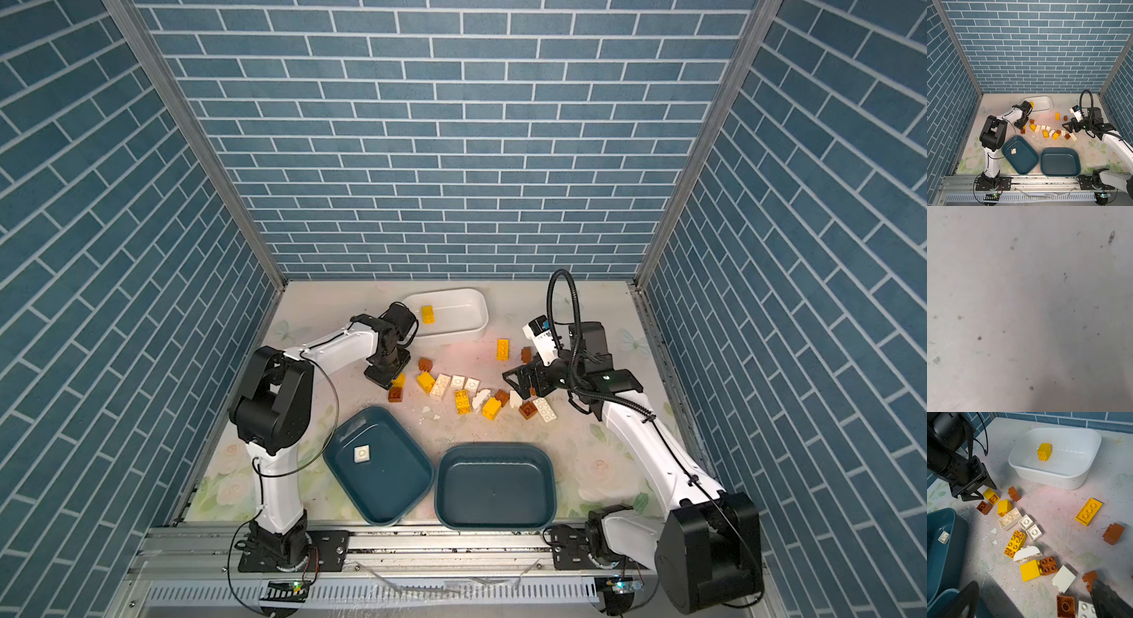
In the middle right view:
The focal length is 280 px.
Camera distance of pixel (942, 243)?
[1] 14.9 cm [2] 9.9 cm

2

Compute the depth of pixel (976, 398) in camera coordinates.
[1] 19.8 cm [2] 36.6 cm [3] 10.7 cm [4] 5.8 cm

3

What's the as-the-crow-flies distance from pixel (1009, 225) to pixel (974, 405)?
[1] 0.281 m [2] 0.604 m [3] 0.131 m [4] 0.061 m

4

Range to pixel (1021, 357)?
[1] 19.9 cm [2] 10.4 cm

2

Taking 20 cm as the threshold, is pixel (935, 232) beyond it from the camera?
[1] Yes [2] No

2

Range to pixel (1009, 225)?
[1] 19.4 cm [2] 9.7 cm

2

